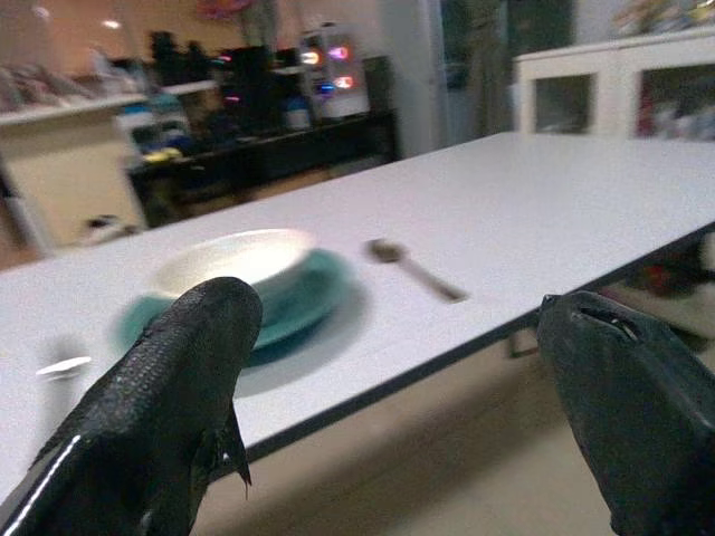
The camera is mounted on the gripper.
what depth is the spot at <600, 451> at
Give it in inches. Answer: Roughly 3.1 inches.
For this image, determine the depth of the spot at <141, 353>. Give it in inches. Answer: Estimated at 2.6 inches.
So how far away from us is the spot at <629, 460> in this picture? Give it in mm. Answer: Maybe 72 millimetres.
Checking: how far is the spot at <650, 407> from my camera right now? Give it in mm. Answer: About 68 millimetres.
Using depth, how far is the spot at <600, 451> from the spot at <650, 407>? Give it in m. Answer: roughly 0.016 metres
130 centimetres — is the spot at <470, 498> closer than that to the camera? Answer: yes
